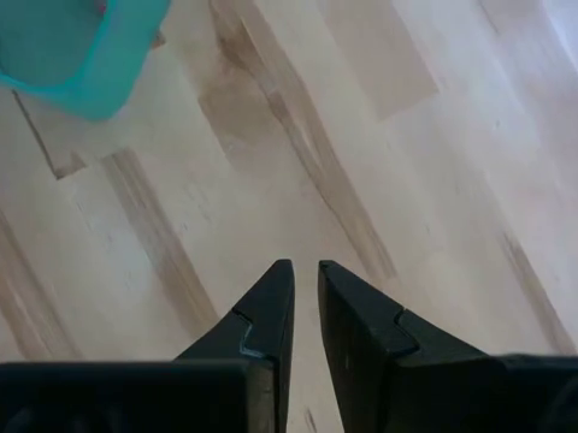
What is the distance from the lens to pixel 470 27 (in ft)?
0.797

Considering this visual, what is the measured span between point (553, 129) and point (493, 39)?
0.219 ft

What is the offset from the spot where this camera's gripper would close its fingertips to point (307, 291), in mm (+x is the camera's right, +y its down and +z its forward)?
(4, 24, 111)

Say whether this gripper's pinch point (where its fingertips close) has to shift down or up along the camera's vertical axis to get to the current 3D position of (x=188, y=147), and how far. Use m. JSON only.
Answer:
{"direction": "up", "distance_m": 0.057}

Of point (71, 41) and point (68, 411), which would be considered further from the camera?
point (71, 41)

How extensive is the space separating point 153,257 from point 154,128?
0.072 m

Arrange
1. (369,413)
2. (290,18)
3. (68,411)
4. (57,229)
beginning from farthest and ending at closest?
(290,18) > (57,229) > (369,413) > (68,411)

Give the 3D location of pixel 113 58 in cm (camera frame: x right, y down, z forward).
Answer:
(-7.9, -7.1, 17.3)

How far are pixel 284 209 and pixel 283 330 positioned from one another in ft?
0.506

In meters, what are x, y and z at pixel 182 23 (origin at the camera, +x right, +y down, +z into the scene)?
(-0.061, -0.111, 0.222)

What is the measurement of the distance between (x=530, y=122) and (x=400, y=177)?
0.298ft

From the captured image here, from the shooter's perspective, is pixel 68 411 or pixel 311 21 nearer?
pixel 68 411

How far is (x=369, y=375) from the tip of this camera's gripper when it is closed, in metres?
0.039

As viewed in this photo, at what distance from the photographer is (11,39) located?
8.21 inches

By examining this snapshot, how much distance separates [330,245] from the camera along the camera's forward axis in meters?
0.223

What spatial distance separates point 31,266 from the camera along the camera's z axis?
20.3 centimetres

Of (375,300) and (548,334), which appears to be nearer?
(375,300)

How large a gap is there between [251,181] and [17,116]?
13.2cm

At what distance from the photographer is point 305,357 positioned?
0.217 metres

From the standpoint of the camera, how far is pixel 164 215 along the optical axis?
21.3 cm

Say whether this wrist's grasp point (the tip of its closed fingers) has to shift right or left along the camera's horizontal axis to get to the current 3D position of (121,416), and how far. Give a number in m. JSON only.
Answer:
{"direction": "left", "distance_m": 0.023}

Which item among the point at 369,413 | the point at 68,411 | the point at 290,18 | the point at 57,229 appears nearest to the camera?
the point at 68,411

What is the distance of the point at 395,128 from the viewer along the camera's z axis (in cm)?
23.3

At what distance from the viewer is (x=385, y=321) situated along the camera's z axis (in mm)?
73

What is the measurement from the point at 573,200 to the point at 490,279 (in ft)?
0.240

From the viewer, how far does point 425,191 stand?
23.2 cm

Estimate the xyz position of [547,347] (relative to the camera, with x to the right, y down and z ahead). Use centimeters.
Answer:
(15.2, 7.7, 23.5)
